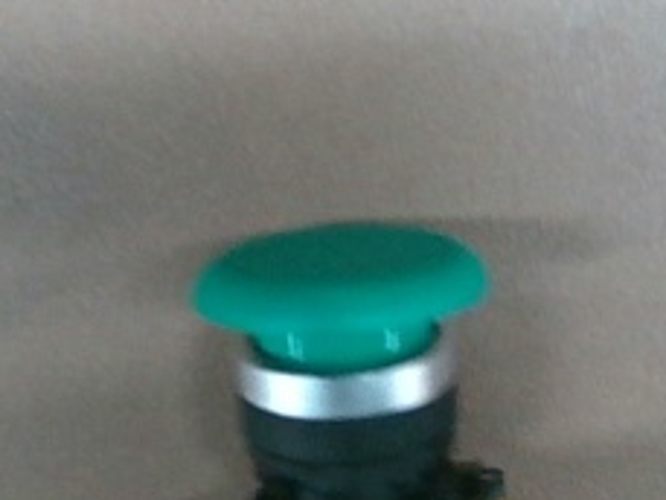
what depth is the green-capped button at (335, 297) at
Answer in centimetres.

13.4 cm

